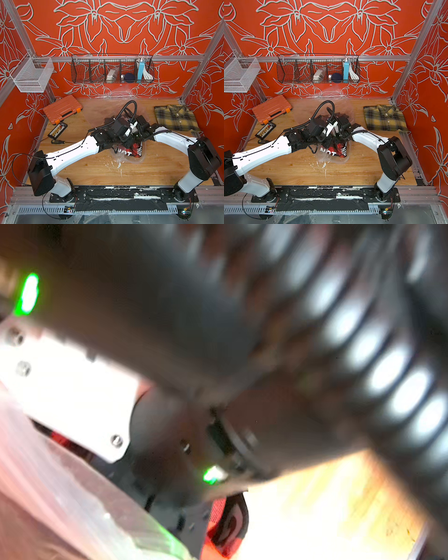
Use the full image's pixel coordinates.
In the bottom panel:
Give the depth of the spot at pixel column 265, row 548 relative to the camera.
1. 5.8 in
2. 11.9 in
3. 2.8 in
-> 2
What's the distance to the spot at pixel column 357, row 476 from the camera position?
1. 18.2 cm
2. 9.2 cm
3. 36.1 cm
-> 3
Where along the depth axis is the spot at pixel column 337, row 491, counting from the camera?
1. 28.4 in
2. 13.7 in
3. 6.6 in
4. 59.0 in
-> 2
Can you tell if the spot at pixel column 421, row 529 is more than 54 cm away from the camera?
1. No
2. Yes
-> 1
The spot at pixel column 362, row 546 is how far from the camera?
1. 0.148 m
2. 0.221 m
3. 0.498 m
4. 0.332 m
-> 4
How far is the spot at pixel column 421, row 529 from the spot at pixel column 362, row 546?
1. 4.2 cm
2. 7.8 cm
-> 2
